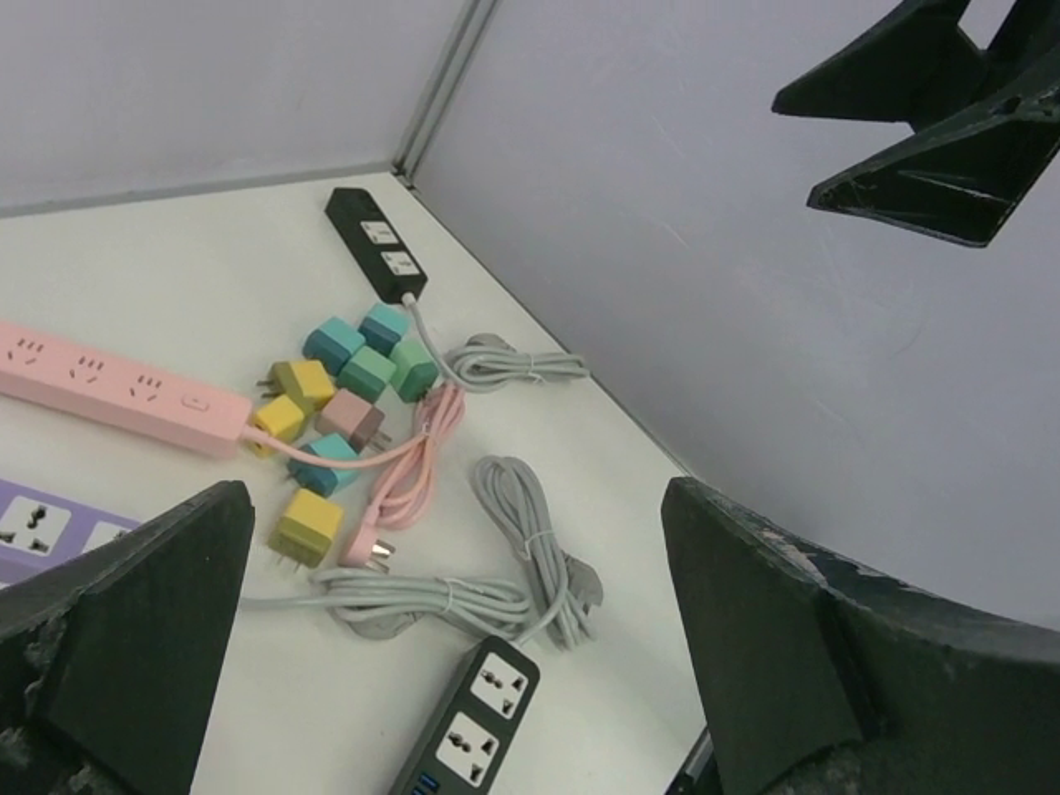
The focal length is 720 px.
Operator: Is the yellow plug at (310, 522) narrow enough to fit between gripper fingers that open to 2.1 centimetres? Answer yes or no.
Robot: no
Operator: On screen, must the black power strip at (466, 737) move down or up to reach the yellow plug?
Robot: up
